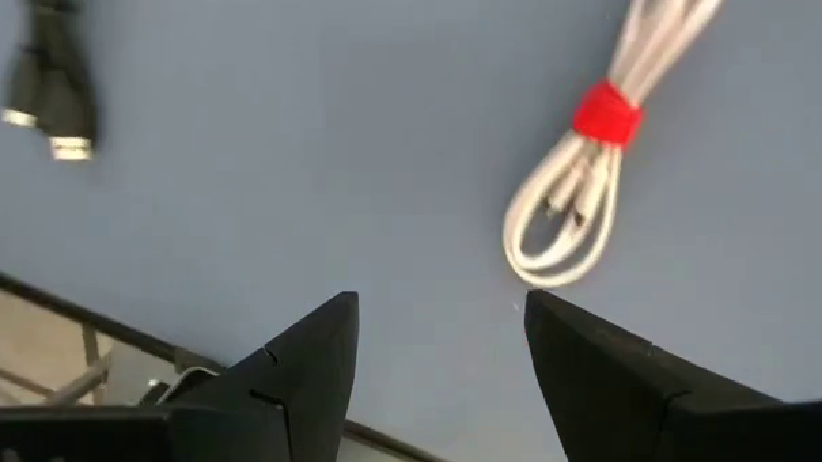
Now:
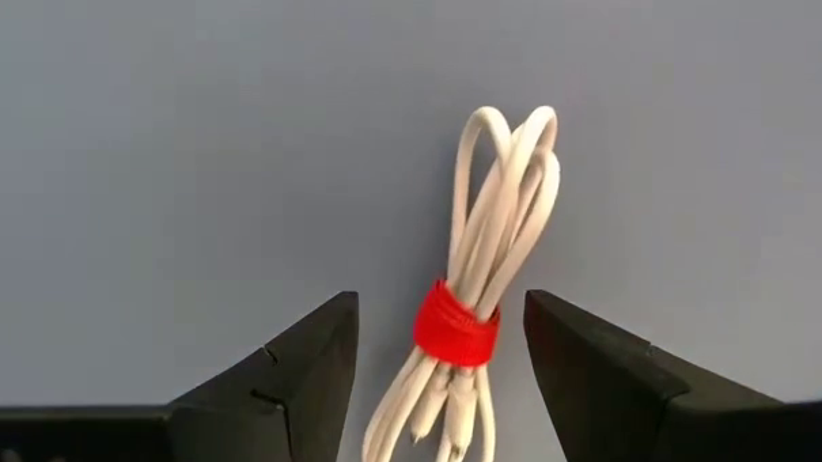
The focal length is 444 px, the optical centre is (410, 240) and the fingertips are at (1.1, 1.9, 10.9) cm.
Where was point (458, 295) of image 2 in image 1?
[618, 84]
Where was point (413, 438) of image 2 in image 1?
[547, 209]
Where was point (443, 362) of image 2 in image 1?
[591, 139]
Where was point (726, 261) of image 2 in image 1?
out of view
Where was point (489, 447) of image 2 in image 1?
[606, 230]
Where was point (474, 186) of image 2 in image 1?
[652, 1]
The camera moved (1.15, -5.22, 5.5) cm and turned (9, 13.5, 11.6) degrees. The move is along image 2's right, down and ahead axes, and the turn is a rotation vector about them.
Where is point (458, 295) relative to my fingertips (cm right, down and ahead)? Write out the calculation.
Match in image 1: (618, 84)
Lens distortion: small
Corrected for the turn = (618, 84) rotated by (-9, -13.5, -11.6) degrees = (471, 142)
Disparity in y = 142 - 295 = -153 px
Pixels from centre = 142 - 240 = -98 px
Depth = (focal length · move down - pixels from centre · move ahead) / disparity = (444 · (-5.22) - (-98) · 5.5) / (-153) = (-2317.68 - (-539)) / (-153) = -1778.68 / (-153) = 11.6 cm
Right of the camera = (x - centre x) · depth / focal length = (458 - 410) · 11.6 / 444 = 1.3 cm
Down from the camera = (y - centre y) · depth / focal length = (295 - 240) · 11.6 / 444 = 1.4 cm
From the fingertips = (right, down, depth) - fingertips = (1.3, 1.4, 11.6) - (1.1, 1.9, 10.9) = (0.2, -0.5, 0.7) cm
Is that point where the fingertips would close? maybe
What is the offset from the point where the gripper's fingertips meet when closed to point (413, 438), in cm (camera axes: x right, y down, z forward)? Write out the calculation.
Match in image 1: (547, 209)
Lens distortion: small
Corrected for the turn = (547, 209) rotated by (-9, -13.5, -11.6) degrees = (437, 263)
Disparity in y = 263 - 438 = -175 px
Pixels from centre = 263 - 240 = 23 px
Depth = (focal length · move down - pixels from centre · move ahead) / disparity = (444 · (-5.22) - 23 · 5.5) / (-175) = (-2317.68 - 126.5) / (-175) = -2444.18 / (-175) = 14.0 cm
Right of the camera = (x - centre x) · depth / focal length = (413 - 410) · 14.0 / 444 = 0.1 cm
Down from the camera = (y - centre y) · depth / focal length = (438 - 240) · 14.0 / 444 = 6.2 cm
From the fingertips = (right, down, depth) - fingertips = (0.1, 6.2, 14.0) - (1.1, 1.9, 10.9) = (-1.0, 4.3, 3.1) cm
Is that point where the fingertips would close? no
